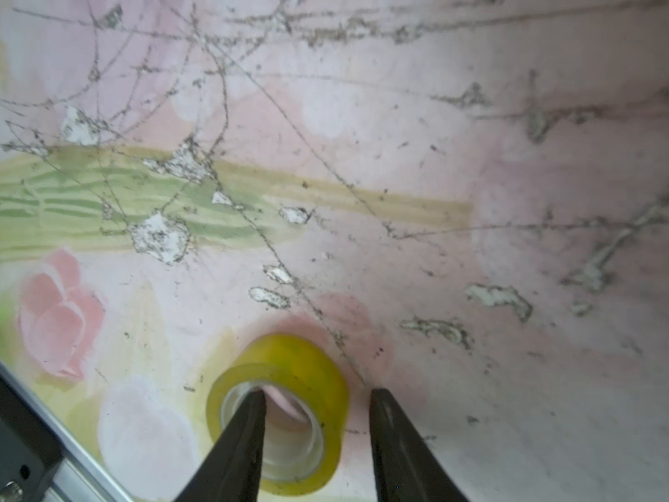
<question>Where is the tape roll at <283, 364> relative to my fingertips, in my own frame? Answer in a sentence.</question>
<answer>In gripper coordinates, the offset from the fingertips to the tape roll at <283, 364> is 10 millimeters to the left, 16 millimeters up and 2 millimeters forward.</answer>
